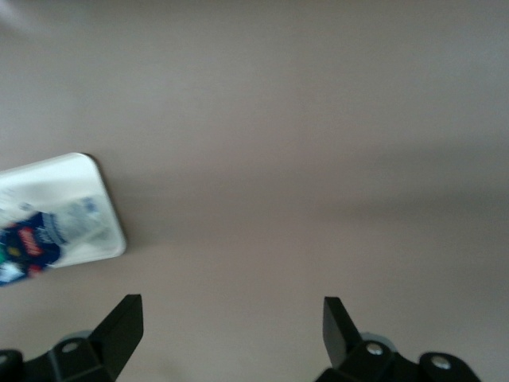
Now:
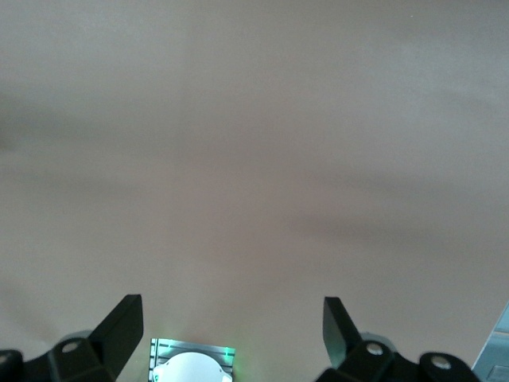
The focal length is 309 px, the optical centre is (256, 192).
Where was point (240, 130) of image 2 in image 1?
[368, 178]
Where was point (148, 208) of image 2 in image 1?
[286, 273]
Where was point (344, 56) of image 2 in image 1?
[471, 75]
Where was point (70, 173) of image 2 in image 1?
[208, 253]
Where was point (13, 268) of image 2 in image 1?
[171, 347]
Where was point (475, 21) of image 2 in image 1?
out of view
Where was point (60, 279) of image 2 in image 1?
[213, 353]
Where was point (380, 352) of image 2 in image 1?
on the gripper
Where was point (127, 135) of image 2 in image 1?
[256, 208]
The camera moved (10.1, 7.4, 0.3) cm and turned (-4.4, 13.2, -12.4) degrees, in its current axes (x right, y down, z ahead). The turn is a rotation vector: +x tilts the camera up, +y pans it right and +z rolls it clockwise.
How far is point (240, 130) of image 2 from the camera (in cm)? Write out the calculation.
Match in image 1: (368, 178)
Lens distortion: small
With the camera's turn undone = (368, 178) rotated by (4.4, -13.2, 12.4) degrees = (296, 171)
Shift in x = 296 − 240 = 56 px
Pixels from centre = 296 − 256 = 40 px
Depth = (focal length × move right − pixels from centre × move ahead) ÷ shift = (309 × 10.1 − 40 × 0.3) ÷ 56 = (3120.9 − 12) ÷ 56 = 3108.9 ÷ 56 = 55.5 cm
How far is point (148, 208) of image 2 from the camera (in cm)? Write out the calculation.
Match in image 1: (286, 273)
Lens distortion: small
With the camera's turn undone = (286, 273) rotated by (4.4, -13.2, 12.4) degrees = (200, 246)
Shift in x = 200 − 148 = 52 px
Pixels from centre = 200 − 256 = -56 px
Depth = (focal length × move right − pixels from centre × move ahead) ÷ shift = (309 × 10.1 − (-56) × 0.3) ÷ 52 = (3120.9 − (-16.8)) ÷ 52 = 3137.7 ÷ 52 = 60.3 cm
